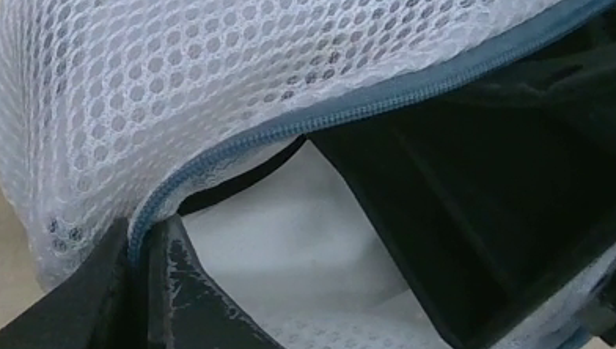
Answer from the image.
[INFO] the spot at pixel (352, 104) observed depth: 13.1 centimeters
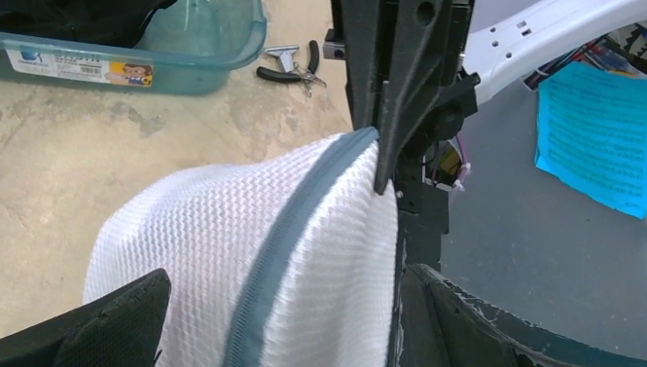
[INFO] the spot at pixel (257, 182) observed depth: 16.2 centimeters
